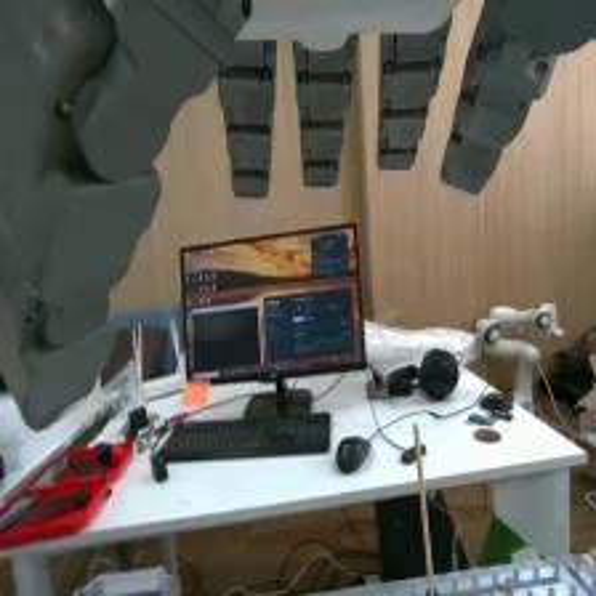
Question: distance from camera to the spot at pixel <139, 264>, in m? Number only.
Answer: 2.620

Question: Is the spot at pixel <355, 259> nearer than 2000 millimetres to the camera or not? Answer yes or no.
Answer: Yes.

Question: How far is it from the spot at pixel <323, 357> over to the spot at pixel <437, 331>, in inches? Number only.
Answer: 16.1

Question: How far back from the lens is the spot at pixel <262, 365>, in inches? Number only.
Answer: 41.3

